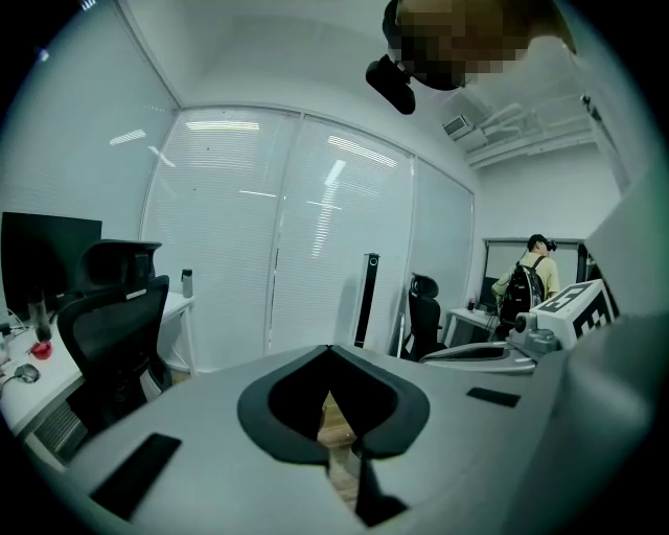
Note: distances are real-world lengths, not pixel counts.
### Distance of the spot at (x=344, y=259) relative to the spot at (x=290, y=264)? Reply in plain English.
A straight line from the spot at (x=290, y=264) to the spot at (x=344, y=259) would be 17.0 inches long.

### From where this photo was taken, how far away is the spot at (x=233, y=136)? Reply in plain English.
Along the camera's viewing axis, the spot at (x=233, y=136) is 35.9 inches out.

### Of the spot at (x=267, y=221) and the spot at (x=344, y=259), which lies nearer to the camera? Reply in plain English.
Of the spot at (x=267, y=221) and the spot at (x=344, y=259), nearest the camera position is the spot at (x=267, y=221).

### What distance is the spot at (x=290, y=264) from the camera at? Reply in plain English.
Relative to the camera, the spot at (x=290, y=264) sits at a depth of 45.6 inches.

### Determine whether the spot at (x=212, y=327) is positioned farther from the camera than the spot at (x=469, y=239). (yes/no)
No.

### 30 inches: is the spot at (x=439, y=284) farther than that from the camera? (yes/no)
Yes.

